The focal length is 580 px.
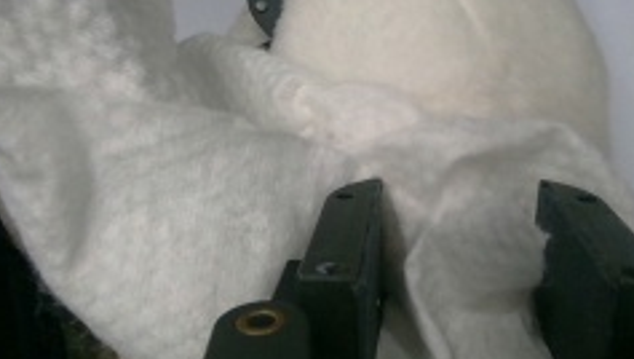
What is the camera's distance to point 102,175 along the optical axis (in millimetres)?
104

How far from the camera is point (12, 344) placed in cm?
33.5

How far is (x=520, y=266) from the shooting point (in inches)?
3.49

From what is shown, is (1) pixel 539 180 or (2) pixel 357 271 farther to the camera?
(1) pixel 539 180

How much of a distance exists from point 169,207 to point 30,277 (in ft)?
0.97

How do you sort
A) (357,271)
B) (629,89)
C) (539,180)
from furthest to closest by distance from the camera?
(629,89) > (539,180) > (357,271)

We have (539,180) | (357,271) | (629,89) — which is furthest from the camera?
(629,89)

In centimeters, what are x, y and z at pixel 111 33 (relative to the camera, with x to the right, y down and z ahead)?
(-3.4, -2.4, 10.3)

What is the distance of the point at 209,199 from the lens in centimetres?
10.0

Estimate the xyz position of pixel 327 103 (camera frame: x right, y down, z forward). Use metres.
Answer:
(0.003, -0.015, 0.119)

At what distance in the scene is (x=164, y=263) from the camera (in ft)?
0.33

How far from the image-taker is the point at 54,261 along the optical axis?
0.10 meters

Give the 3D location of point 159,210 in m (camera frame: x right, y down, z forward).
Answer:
(-0.026, 0.005, 0.101)

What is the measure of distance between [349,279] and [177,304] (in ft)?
0.13

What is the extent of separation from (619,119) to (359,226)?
0.692 feet

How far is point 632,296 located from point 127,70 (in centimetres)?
8.6

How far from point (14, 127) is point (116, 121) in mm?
16

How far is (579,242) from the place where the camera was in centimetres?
7.6

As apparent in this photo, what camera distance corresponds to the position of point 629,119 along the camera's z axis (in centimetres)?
24.5

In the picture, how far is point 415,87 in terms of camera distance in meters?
0.14

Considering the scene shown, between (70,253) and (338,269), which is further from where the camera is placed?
(70,253)

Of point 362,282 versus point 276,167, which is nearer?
point 362,282
